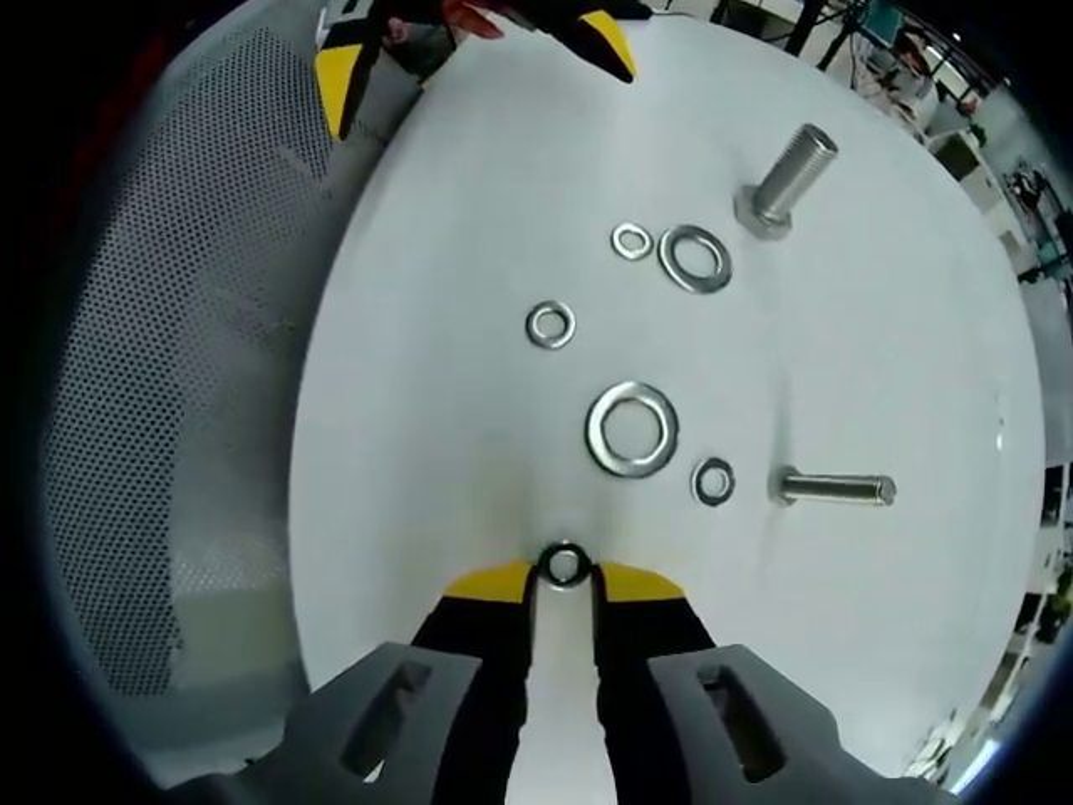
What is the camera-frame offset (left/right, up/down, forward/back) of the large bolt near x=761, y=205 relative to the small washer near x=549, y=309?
4.0in right, 2.3in up, 0.3in back
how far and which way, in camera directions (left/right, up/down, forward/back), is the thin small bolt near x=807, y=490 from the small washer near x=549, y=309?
3.8in right, 2.7in down, 1.2in back
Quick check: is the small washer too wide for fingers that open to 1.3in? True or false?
false
